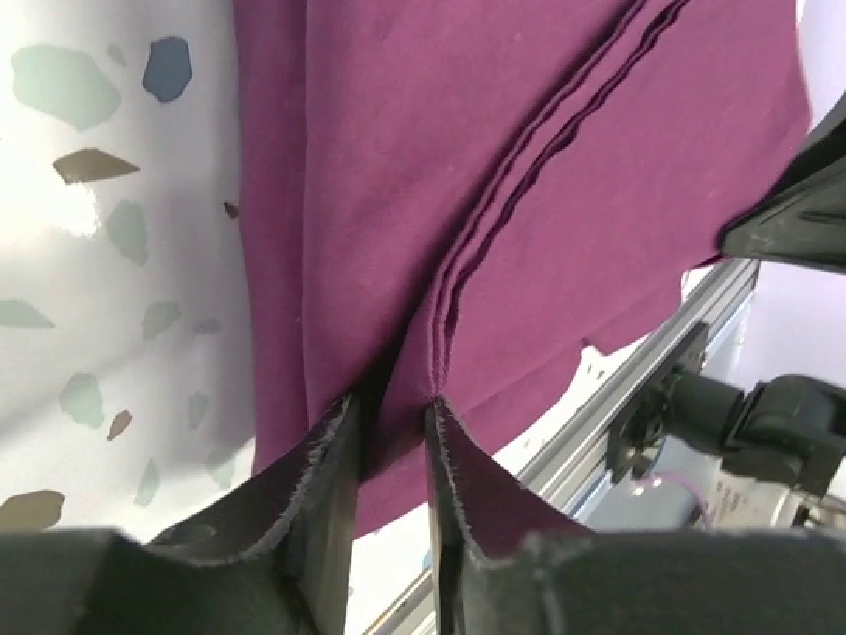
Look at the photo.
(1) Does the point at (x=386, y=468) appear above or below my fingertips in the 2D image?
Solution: Below.
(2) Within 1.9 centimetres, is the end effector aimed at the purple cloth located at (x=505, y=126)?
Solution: No.
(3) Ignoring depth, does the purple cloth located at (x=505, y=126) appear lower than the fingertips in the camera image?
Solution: No.
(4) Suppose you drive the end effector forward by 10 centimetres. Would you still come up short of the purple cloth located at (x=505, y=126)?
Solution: No.
